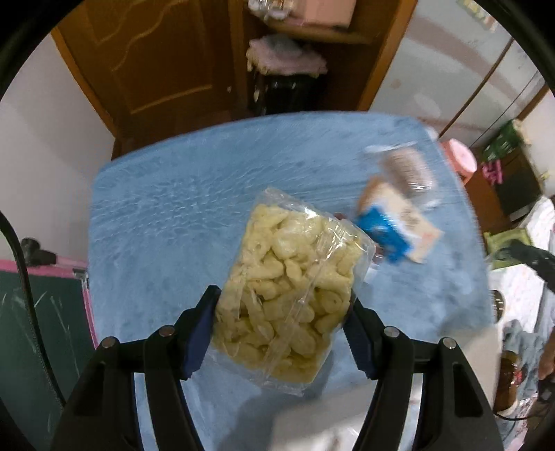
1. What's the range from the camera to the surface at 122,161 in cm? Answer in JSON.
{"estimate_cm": 26.8}
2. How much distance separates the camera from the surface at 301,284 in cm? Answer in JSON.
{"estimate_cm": 8.8}
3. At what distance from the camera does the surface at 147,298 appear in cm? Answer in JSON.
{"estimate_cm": 21.5}
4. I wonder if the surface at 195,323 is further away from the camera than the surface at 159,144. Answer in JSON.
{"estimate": false}
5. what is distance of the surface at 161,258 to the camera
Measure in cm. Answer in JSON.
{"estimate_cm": 23.0}
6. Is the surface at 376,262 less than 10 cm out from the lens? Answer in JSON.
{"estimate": false}
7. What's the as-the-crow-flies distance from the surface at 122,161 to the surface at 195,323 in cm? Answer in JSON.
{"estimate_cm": 32.7}
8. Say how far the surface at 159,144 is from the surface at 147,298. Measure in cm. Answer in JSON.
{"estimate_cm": 22.9}
